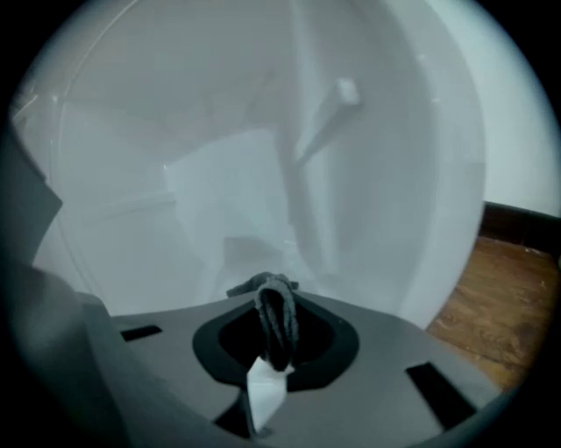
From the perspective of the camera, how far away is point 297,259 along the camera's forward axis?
0.21 metres

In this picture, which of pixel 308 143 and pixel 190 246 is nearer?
pixel 308 143

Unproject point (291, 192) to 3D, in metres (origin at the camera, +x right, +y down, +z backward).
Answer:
(0.015, -0.044, -0.183)

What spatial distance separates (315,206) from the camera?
0.19m

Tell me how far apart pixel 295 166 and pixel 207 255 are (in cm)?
21.1

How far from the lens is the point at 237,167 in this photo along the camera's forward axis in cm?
17.4

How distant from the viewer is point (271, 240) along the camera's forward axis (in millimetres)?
208

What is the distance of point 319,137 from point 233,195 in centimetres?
14.5

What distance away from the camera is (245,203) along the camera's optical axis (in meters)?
0.19

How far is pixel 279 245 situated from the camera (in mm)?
210

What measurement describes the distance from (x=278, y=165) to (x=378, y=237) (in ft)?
0.59

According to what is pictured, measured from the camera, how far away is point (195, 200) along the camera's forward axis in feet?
0.62

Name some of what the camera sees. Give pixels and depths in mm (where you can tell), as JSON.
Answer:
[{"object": "white inner walls", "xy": [236, 202], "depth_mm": 189}, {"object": "cloth", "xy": [273, 316]}]

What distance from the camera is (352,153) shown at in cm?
15.3

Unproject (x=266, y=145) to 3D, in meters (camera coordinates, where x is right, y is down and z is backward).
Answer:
(-0.019, -0.107, -0.163)

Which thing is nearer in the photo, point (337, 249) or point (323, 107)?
point (323, 107)

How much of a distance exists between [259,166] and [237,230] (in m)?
0.10
